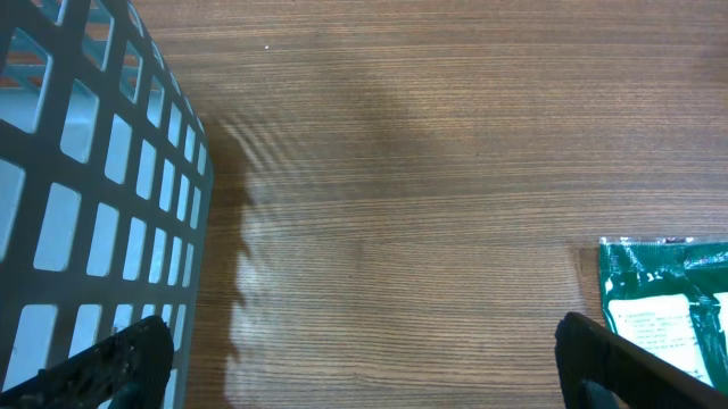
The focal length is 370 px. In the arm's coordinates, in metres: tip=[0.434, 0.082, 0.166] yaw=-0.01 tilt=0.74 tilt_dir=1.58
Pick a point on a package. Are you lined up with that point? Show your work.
Package: at (663, 274)
Spot straight below the gripper: (368, 322)
Error right in the picture ~ 0.221 m
Error up in the picture ~ 0.034 m
Picture right, in the arm's axes = (cos(yaw), sin(yaw)) = (cos(-0.01), sin(-0.01)) = (1.000, -0.010)
Picture up, in the arm's axes = (-sin(yaw), cos(yaw)) = (0.010, 1.000)
Move = error right * picture right + error up * picture up = 0.221 * (1.000, -0.010) + 0.034 * (0.010, 1.000) = (0.221, 0.032) m
Goal = tip + move = (0.434, 0.082) + (0.221, 0.032) = (0.655, 0.114) m
Distance to move = sqrt(0.221**2 + 0.032**2) = 0.223 m
Lined up (within 0.02 m)? 0.223 >= 0.02, so no
